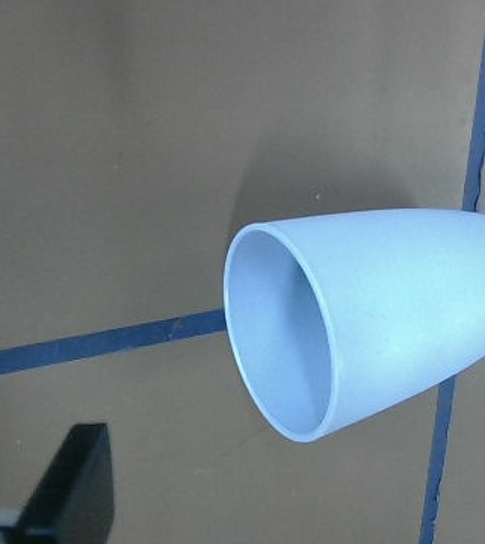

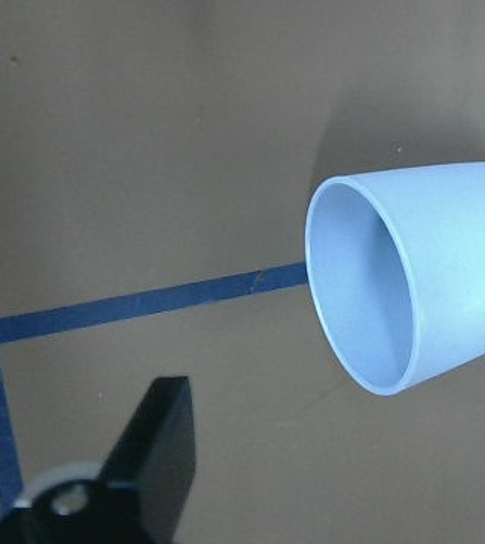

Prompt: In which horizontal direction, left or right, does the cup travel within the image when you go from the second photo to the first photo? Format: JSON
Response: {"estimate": "left"}

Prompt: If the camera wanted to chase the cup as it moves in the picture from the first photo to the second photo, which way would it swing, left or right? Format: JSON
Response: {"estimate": "right"}

